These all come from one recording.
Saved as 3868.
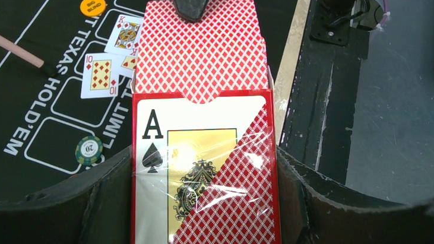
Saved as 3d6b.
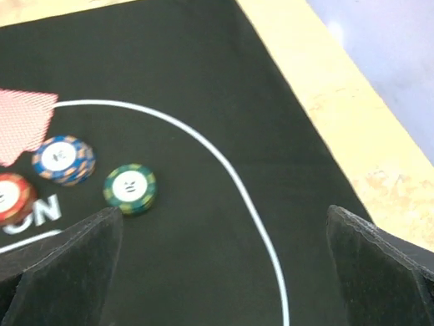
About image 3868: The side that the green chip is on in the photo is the left.
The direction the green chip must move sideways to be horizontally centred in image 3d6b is right.
